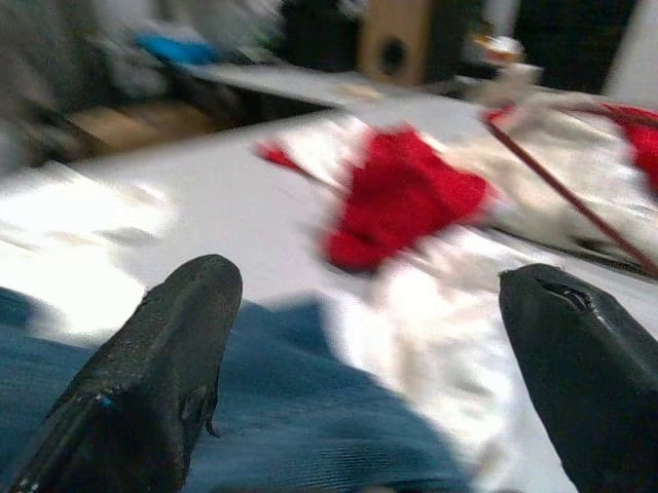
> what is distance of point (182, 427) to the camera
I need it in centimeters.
6.8
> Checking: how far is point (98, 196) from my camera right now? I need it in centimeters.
49.0
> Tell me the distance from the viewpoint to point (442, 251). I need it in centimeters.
38.8
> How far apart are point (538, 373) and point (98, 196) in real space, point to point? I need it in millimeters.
522
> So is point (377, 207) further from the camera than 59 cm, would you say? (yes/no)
no
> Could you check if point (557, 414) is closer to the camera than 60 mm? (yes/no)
no
